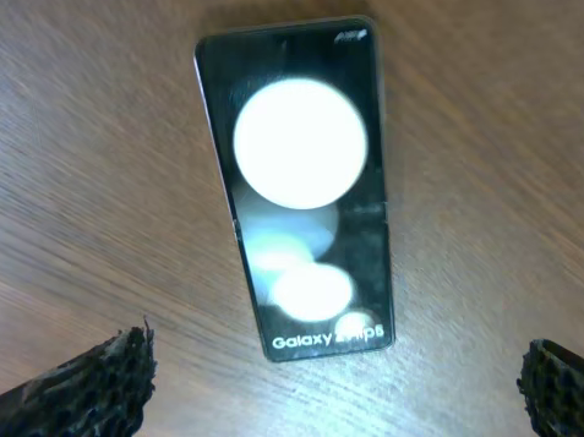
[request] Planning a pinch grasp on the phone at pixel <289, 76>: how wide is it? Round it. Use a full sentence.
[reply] The phone at pixel <289, 76> measures 3 inches across.
